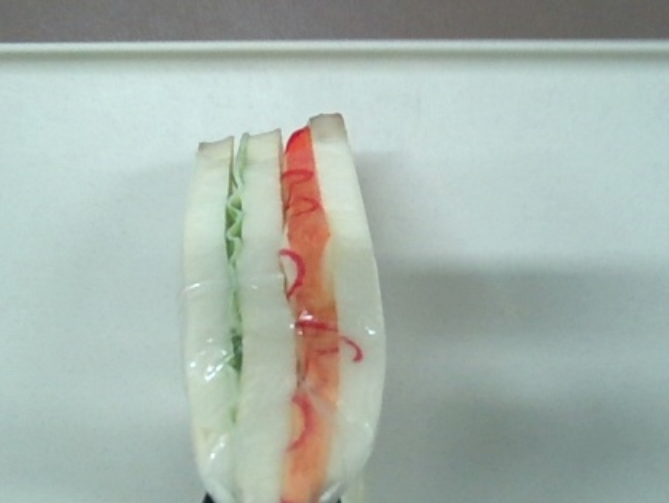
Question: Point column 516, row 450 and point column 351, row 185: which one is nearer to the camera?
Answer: point column 351, row 185

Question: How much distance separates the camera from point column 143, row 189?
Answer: 25.9 centimeters

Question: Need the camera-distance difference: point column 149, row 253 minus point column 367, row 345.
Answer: 12.0 centimeters

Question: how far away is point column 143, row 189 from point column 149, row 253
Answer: 2.7 centimeters

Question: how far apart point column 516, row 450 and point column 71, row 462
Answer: 20.1 centimeters

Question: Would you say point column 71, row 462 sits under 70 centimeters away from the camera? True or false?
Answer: true

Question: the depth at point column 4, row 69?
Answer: 25.3 centimeters

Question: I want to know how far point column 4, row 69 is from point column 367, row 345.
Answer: 20.3 centimeters

